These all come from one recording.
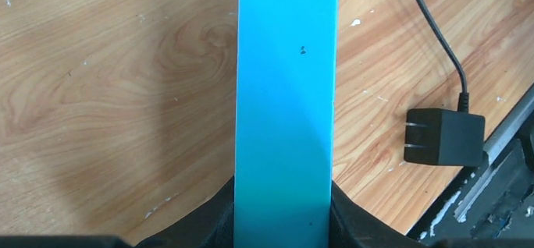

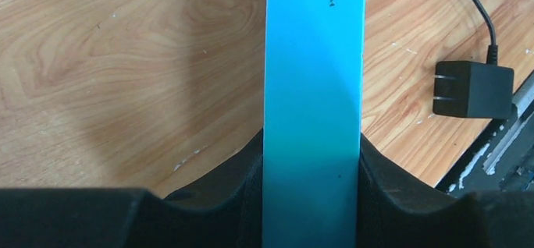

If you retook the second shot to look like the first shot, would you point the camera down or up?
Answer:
up
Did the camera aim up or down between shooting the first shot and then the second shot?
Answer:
down
